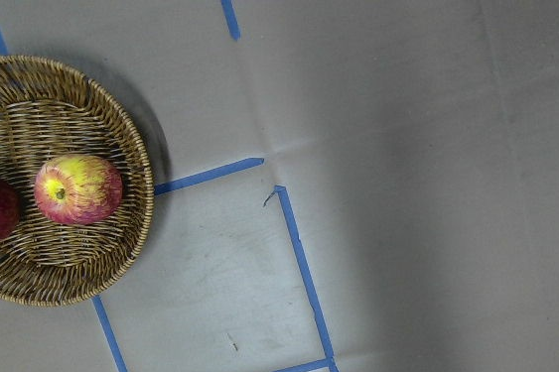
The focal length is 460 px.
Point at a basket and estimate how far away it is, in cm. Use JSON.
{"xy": [46, 111], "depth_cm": 48.3}
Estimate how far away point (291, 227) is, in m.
0.50
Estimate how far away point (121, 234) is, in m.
0.50
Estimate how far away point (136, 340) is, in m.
0.53
